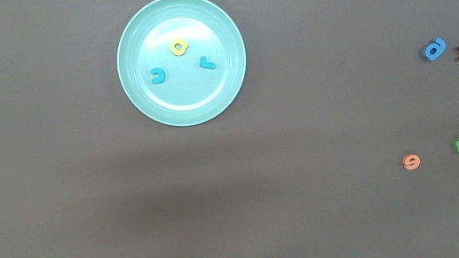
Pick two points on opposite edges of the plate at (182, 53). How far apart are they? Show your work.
Real size ~ 19.6 cm
Edge pixels: (117, 60), (245, 60)
Apparent size = 245 - 117 = 128 px
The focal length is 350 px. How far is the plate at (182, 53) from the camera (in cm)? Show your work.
Depth = focal length * real size / apparent size = 350 * 19.6 / 128 = 53.6 cm
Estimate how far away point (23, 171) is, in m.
0.59
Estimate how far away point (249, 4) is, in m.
0.53
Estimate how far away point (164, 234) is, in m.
0.61
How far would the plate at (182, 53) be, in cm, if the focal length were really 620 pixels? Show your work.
Depth = focal length * real size / apparent size = 620 * 19.6 / 128 = 94.9 cm
